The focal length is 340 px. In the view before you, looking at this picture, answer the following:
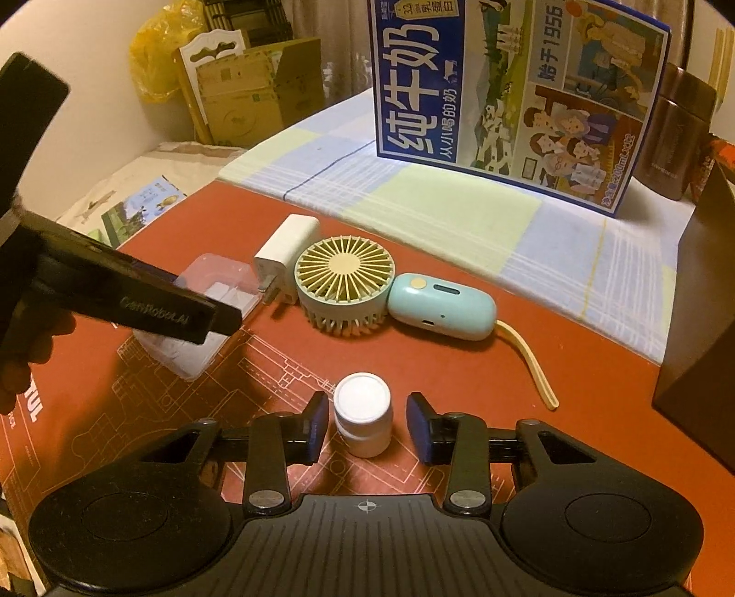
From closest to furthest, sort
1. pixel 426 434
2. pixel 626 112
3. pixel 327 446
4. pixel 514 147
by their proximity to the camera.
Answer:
pixel 426 434
pixel 327 446
pixel 626 112
pixel 514 147

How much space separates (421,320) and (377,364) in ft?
0.120

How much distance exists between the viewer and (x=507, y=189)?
31.5 centimetres

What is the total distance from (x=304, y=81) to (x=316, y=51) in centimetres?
12.0

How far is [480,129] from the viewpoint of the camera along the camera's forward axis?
0.943 ft

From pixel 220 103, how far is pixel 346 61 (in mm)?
724

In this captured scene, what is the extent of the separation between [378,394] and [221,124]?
128.4 cm

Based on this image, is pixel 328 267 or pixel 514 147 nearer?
pixel 328 267

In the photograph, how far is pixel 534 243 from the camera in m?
0.263

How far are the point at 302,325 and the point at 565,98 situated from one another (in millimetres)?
297

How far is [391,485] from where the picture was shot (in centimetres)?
15.9

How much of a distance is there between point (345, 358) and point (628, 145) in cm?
31.8

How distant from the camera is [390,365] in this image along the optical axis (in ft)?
0.671

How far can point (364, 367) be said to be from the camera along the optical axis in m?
0.204

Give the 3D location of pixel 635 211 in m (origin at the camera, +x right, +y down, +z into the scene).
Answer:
(0.314, -0.125, 0.296)

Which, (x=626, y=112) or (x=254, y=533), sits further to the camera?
(x=626, y=112)

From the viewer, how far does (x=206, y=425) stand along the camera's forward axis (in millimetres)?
85

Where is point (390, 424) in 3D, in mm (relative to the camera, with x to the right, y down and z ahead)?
(11, 48, 151)

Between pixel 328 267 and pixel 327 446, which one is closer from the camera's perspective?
pixel 327 446

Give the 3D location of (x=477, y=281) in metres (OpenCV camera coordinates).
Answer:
(0.081, -0.027, 0.242)

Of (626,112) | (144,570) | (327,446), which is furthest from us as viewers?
(626,112)

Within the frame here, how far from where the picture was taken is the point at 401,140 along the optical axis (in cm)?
33.4

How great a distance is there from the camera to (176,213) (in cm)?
33.1
